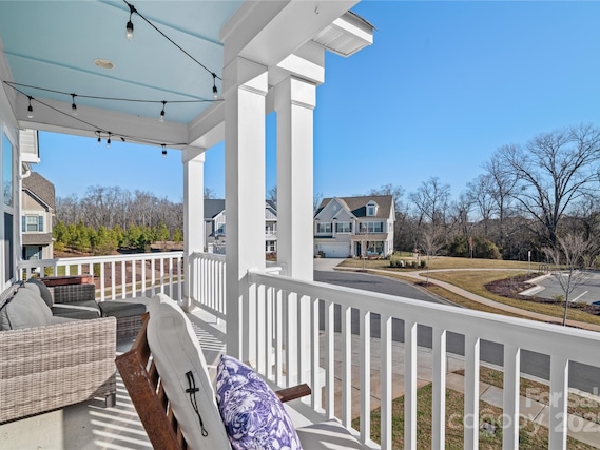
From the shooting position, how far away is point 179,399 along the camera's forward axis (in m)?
0.95

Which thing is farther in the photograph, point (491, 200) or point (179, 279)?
point (179, 279)

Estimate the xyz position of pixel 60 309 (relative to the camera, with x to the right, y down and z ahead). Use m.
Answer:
(-2.60, 0.91, 3.49)

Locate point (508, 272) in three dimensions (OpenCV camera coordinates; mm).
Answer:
(1470, 334, 2294)

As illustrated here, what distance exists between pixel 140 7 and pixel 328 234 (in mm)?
2580

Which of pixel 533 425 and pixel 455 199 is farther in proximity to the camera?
pixel 455 199

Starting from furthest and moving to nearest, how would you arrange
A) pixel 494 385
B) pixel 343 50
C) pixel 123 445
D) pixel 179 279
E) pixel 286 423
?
1. pixel 179 279
2. pixel 343 50
3. pixel 494 385
4. pixel 123 445
5. pixel 286 423

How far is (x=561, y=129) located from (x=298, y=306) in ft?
7.57

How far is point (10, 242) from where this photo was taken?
3.80 metres

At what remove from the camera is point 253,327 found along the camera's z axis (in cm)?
272

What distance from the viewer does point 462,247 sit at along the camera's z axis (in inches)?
100

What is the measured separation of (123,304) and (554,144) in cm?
456

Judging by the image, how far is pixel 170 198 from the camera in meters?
6.49

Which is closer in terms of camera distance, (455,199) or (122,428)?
(122,428)

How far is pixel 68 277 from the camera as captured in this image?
14.2 ft

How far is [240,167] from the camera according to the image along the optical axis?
2681mm

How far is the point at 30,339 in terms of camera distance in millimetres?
2135

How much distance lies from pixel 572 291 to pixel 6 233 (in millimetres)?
5190

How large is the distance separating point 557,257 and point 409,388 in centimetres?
130

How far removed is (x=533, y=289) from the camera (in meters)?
2.10

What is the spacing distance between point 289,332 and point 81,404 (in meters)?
1.70

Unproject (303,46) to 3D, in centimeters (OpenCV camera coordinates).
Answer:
(3, -166, 301)

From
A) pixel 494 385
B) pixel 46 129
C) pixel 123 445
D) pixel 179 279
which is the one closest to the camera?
pixel 123 445
